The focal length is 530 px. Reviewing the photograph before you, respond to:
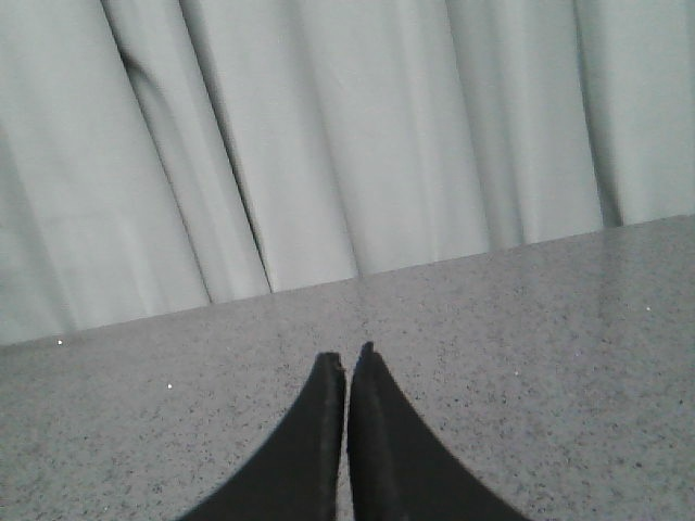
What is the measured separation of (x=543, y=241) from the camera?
2.044 feet

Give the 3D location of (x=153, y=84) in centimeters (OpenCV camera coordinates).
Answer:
(-20.7, -16.4, 57.2)

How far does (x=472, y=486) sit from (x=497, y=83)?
570 mm

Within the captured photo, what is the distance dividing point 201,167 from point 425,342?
30.9 centimetres

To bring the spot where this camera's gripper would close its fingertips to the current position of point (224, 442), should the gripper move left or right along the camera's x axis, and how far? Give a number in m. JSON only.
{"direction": "left", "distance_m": 0.086}

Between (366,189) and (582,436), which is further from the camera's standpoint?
(366,189)

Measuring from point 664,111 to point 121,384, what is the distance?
61.6 cm

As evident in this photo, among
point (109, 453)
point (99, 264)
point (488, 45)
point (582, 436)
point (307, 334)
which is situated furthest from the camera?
point (99, 264)

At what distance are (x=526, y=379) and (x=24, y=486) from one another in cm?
35.5

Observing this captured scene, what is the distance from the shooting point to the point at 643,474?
0.28 meters

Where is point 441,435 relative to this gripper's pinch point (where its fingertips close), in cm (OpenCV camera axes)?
(5.9, 9.1, 22.3)

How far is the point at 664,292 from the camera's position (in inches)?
18.22

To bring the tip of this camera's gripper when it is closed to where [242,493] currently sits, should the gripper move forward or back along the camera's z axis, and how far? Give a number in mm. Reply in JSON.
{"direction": "back", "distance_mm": 51}

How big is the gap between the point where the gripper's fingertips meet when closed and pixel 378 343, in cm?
35.7

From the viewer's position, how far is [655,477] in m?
0.28

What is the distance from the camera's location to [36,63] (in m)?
0.56

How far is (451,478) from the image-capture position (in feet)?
0.23

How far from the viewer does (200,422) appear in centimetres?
40.4

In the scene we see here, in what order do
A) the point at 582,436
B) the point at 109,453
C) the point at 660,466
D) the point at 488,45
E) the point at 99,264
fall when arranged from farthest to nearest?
the point at 99,264, the point at 488,45, the point at 109,453, the point at 582,436, the point at 660,466

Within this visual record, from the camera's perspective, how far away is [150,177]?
587 millimetres

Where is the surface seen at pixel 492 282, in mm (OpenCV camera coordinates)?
(146, 44, 543)

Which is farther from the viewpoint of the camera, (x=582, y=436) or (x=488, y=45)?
(x=488, y=45)

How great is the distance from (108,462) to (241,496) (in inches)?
14.64

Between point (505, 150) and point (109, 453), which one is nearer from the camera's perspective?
point (109, 453)

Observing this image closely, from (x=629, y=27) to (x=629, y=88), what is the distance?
6.2 cm

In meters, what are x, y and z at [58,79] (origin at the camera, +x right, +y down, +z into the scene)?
(-0.300, -0.165, 0.559)

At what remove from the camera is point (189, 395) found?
0.44 metres
